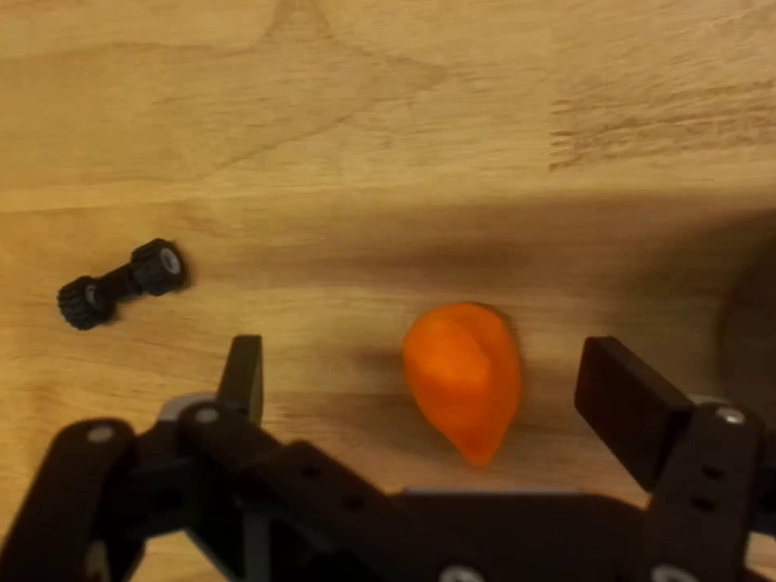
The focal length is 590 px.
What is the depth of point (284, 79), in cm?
21.8
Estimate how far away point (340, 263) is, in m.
0.221
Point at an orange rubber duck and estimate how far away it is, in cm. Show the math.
Location: (466, 371)
Opposite edges: (435, 308), (501, 441)
Apparent span = √((501 - 435)² + (441 - 308)²) = 148 px
Actual span ≈ 4.7 cm
Depth = focal length × actual span / apparent span = 590 × 4.7 / 148 = 18.7 cm
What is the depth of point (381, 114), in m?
0.209
